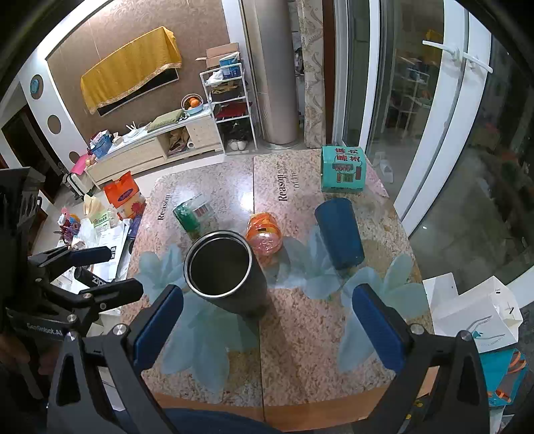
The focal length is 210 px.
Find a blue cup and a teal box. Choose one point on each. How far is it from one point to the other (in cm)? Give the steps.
Blue cup: at (334, 214), depth ≈ 34.0 cm
Teal box: at (343, 165), depth ≈ 37.2 cm
Offset in the image plane ≈ 10.7 cm
Depth offset = 37.2 - 34.0 = 3.2 cm
Straight-line distance = √(offset in the image plane² + depth offset²) = √(10.7² + 3.2²) = 11.2 cm
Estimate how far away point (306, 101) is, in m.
1.350
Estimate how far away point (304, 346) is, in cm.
28.8
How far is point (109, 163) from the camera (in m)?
1.660
